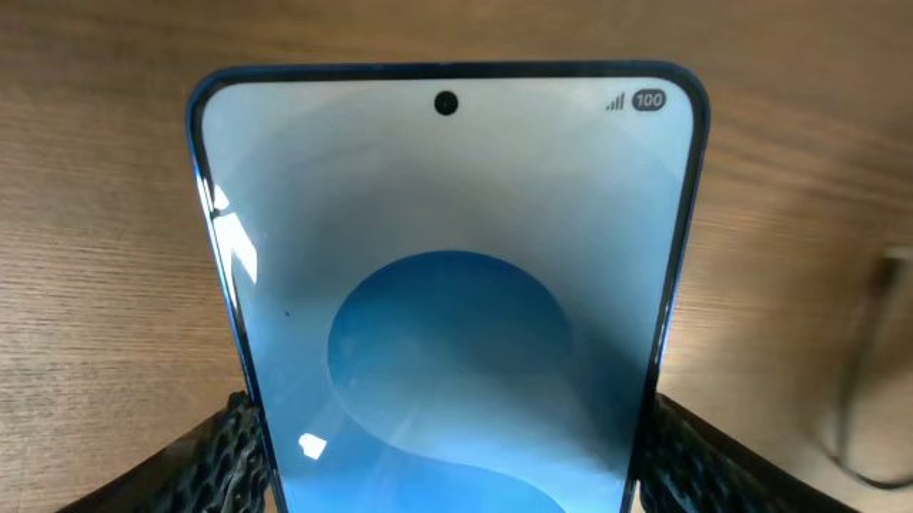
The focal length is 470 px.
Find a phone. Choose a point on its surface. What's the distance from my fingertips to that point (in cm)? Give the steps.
Where the fingertips would meet: pixel (452, 420), depth ~ 9.5 cm
Phone: pixel (448, 201), depth ~ 7.5 cm
Ahead = object depth - fingertip depth = 7.5 - 9.5 = -2.0 cm
Right of the fingertips ~ 0.0 cm
Down from the fingertips ~ -4.3 cm
Distance = sqrt(ahead**2 + right**2 + down**2) = sqrt((-2.0)**2 + 0.0**2 + (-4.3)**2) = 4.7 cm
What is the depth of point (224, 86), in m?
0.068
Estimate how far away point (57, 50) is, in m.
0.147
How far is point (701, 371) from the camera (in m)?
0.266
